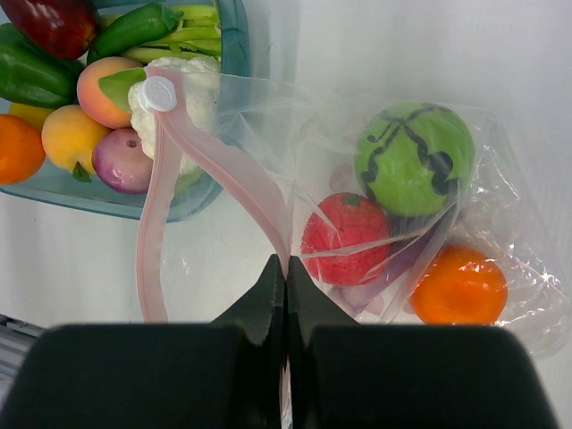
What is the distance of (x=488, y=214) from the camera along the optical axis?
1.002 feet

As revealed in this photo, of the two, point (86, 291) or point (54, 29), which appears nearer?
point (54, 29)

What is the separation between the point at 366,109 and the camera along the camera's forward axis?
33.7cm

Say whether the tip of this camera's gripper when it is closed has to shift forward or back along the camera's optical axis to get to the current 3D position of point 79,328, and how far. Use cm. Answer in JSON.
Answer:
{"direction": "back", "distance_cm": 11.5}

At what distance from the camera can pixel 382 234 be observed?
247 mm

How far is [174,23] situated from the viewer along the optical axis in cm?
35.1

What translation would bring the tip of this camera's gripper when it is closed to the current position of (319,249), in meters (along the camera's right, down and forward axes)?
(0.023, 0.003, 0.099)

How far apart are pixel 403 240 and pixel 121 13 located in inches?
15.03

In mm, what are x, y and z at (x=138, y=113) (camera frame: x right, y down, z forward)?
(-147, -102, 337)

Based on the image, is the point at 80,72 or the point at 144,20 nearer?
the point at 144,20

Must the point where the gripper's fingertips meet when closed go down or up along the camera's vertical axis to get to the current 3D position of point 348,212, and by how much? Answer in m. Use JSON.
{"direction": "up", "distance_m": 0.024}

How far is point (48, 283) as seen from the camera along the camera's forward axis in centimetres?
52.6

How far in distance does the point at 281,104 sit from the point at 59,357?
0.358 metres

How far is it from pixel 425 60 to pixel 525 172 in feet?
0.433

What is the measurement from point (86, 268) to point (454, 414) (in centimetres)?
55.8

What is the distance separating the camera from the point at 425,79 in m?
0.317

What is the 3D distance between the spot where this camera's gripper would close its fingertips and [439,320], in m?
0.188

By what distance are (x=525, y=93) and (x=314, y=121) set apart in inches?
7.29

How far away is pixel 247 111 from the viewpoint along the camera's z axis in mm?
356

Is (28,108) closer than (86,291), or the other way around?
(28,108)

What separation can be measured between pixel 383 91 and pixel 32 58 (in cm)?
37.2

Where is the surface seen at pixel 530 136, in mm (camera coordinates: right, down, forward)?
(203, -69, 292)

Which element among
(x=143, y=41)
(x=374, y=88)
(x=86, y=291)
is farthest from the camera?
(x=86, y=291)

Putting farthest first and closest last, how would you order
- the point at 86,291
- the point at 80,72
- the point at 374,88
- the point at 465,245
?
the point at 86,291 → the point at 80,72 → the point at 374,88 → the point at 465,245

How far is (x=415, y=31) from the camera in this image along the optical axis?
12.44 inches

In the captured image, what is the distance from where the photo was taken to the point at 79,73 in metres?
0.405

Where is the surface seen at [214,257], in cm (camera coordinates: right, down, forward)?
(-8.8, 4.7, 41.5)
